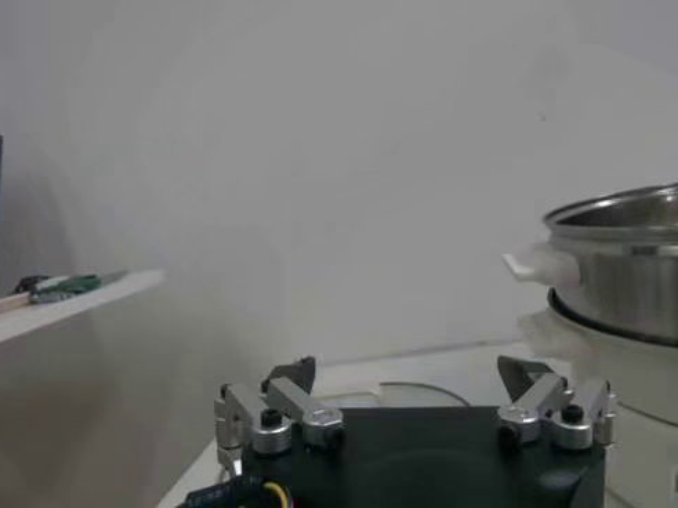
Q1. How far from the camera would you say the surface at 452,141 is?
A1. 25.5 inches.

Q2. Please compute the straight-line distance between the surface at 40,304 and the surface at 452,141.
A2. 21.4 inches.

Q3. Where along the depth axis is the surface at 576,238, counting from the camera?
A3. 11.8 inches.

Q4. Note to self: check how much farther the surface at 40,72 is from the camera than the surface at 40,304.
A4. 9.8 inches.

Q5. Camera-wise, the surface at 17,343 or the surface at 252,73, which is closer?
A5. The surface at 252,73.

